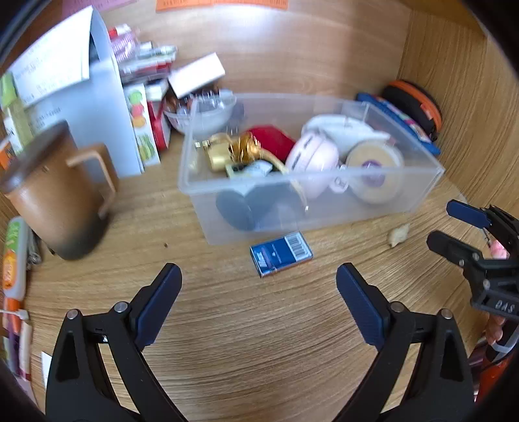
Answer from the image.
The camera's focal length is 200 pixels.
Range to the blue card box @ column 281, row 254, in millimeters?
159
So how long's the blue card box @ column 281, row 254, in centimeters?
4.9
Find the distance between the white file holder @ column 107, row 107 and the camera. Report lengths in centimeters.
15.0
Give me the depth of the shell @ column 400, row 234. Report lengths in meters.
0.173
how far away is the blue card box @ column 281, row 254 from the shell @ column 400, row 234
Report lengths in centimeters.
13.3
